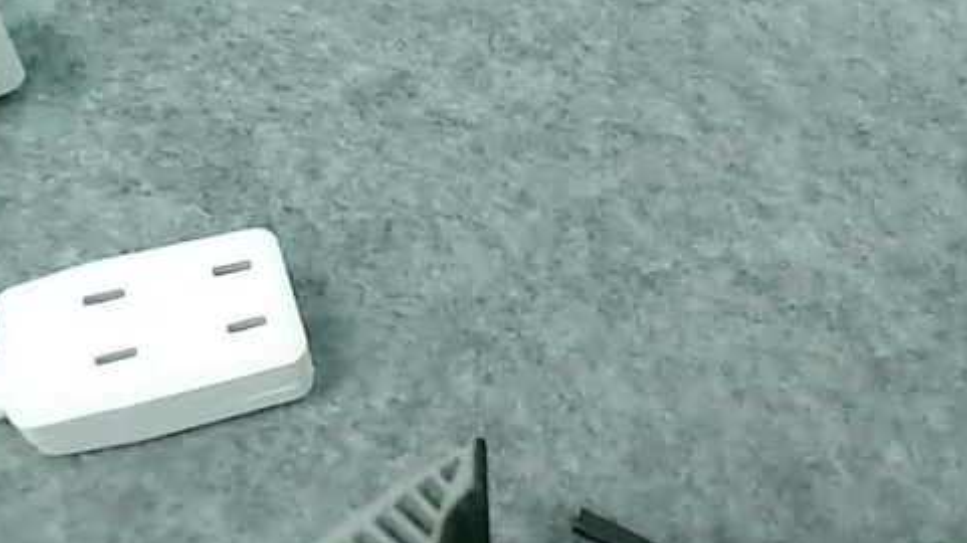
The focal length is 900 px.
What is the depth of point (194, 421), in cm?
17.0
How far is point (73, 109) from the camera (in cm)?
19.9
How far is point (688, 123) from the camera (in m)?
0.248
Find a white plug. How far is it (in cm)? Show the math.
Location: (153, 342)
Edges: (107, 260), (151, 436)
Size in the image = sqrt((151 - 107)^2 + (436 - 260)^2) = 181 px
Physical size: about 3.3 cm
Distance from the camera = focal length * physical size / size in the image = 900 * 3.3 / 181 = 16.4 cm
